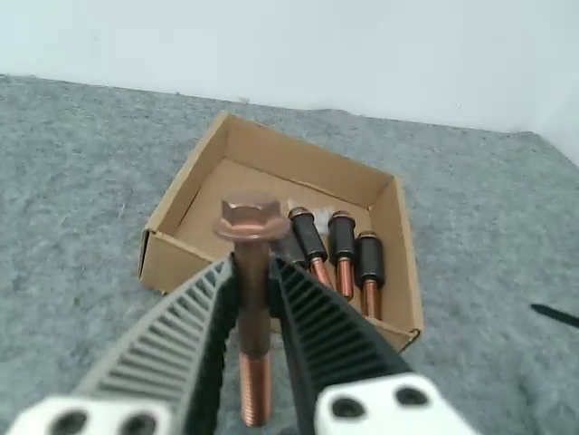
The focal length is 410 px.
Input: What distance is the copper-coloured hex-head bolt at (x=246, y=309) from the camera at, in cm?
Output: 12.6 centimetres or so.
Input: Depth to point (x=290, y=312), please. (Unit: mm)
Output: Roughly 103 millimetres.
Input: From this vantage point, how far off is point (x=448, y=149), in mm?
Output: Around 427 millimetres.
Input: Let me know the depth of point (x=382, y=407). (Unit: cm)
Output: It's roughly 7.0 centimetres from the lens.
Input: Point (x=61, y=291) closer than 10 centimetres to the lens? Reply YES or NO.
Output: NO
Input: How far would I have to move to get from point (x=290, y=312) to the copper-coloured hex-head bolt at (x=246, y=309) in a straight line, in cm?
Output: 2.7 centimetres or so.
